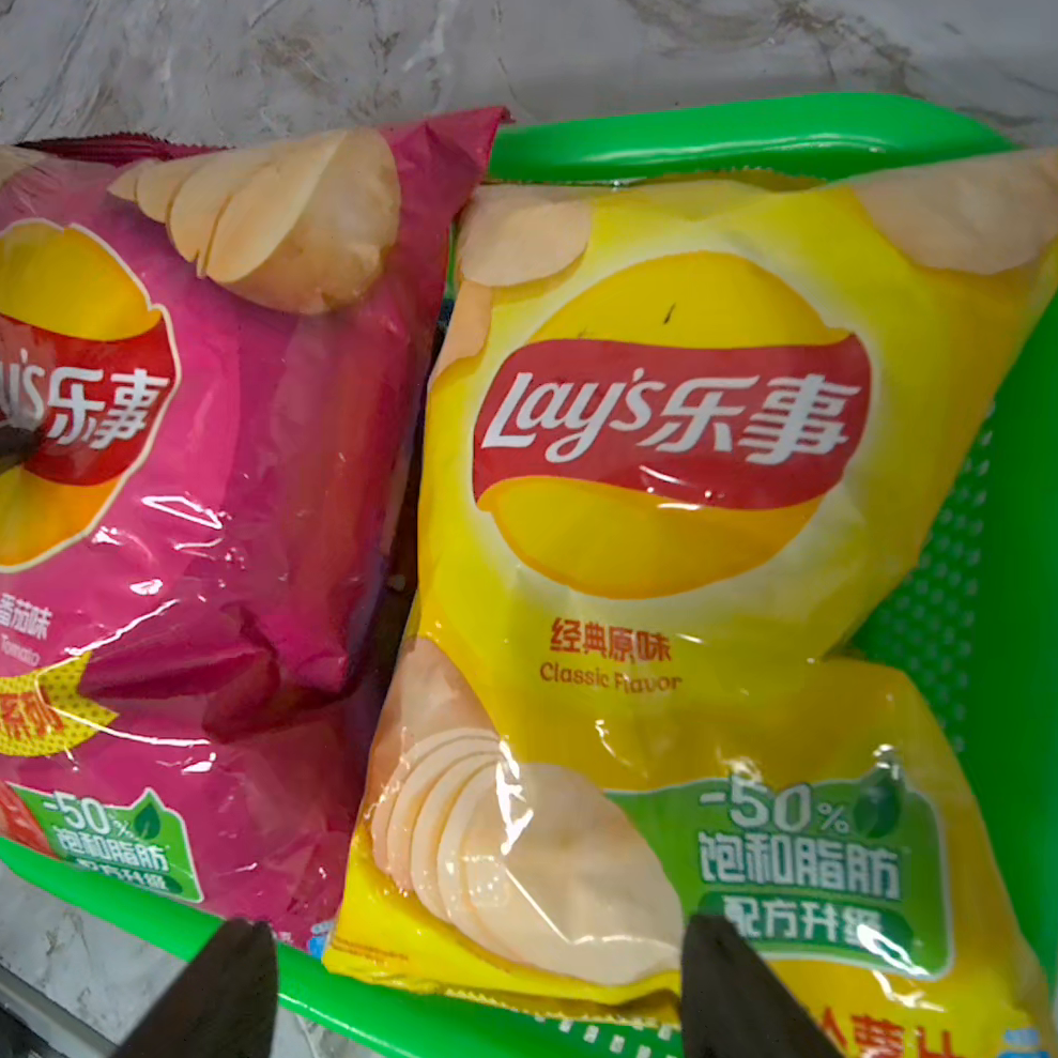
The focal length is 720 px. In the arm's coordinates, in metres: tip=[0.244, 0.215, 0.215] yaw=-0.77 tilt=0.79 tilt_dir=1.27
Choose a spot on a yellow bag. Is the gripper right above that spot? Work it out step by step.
Yellow bag: pixel (723, 362)
Spot straight below the gripper: (602, 868)
Gap right in the picture ≈ 0.032 m
Gap up in the picture ≈ 0.094 m
Picture right, in the arm's axes = (cos(yaw), sin(yaw)) = (cos(-0.77), sin(-0.77)) = (0.718, -0.696)
Picture up, in the arm's axes = (-sin(yaw), cos(yaw)) = (0.696, 0.718)
Move = gap right × picture right + gap up × picture up = 0.032 × (0.718, -0.696) + 0.094 × (0.696, 0.718) = (0.088, 0.045) m
New position = tip + move = (0.244, 0.215) + (0.088, 0.045) = (0.332, 0.260) m
Length of the move = √(0.088² + 0.045²) = 0.099 m
Lined up (within 0.02 m)? 0.099 ≥ 0.02, so no
